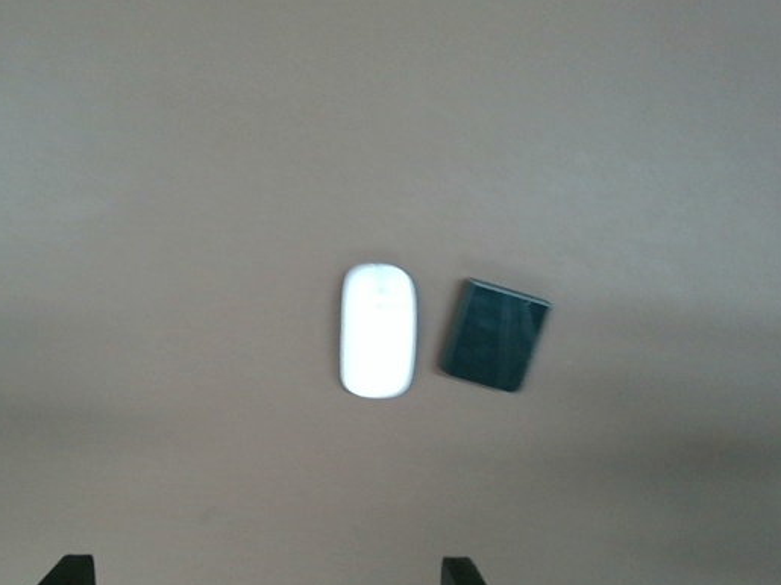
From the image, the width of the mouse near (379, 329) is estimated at 6 centimetres.
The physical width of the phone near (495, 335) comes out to 8 centimetres.
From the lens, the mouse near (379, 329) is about 49 centimetres away.
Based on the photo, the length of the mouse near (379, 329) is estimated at 11 centimetres.
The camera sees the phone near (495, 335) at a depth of 50 centimetres.
